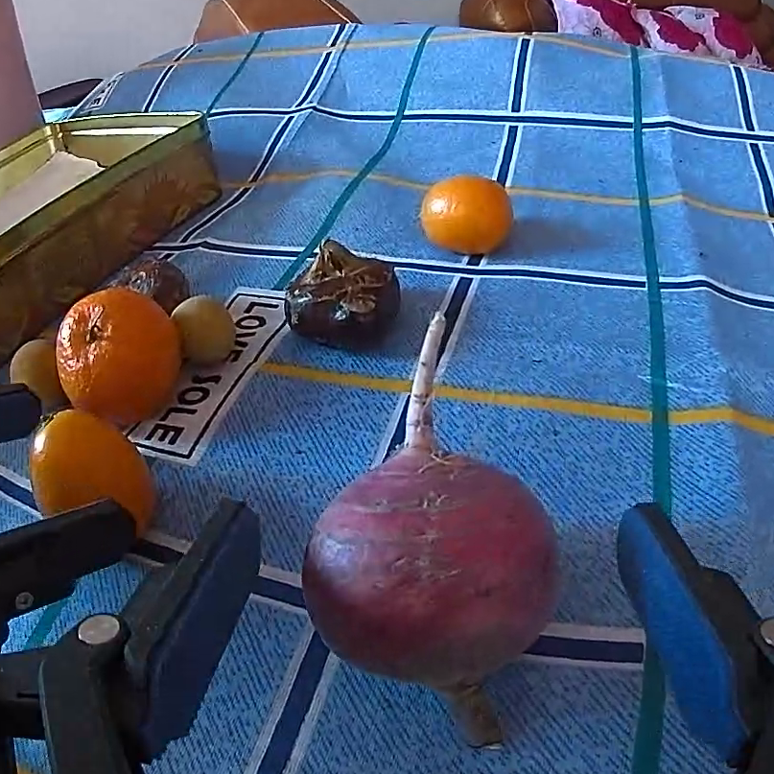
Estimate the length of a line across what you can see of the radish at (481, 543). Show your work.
True size ≈ 4.3 cm
Opposite edges: (361, 474), (559, 588)
Size in pixels = √((559 - 361)² + (588 - 474)²) = 228 px
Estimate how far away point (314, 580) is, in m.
0.101
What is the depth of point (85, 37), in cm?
189.3
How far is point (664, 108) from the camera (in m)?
0.334
